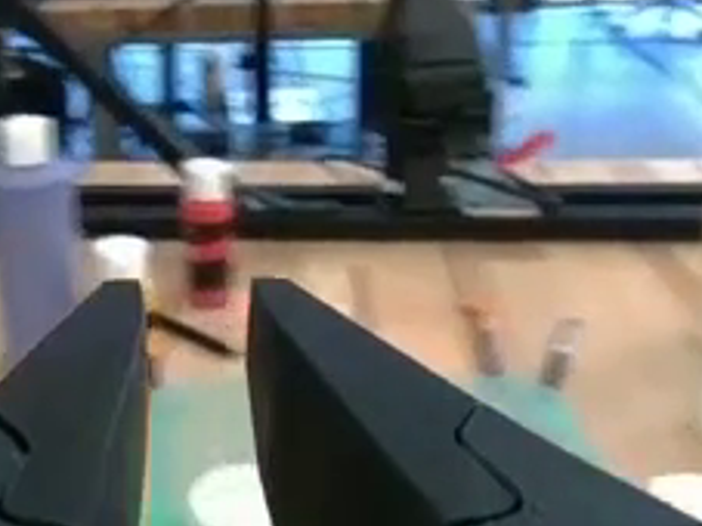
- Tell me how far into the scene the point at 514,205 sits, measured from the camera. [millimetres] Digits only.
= 822
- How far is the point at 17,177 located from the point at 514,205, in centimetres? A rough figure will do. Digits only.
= 42
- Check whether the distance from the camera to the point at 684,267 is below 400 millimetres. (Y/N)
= N
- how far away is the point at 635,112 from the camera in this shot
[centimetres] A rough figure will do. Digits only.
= 393
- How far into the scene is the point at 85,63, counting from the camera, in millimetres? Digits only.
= 731
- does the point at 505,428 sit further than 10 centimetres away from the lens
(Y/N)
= N
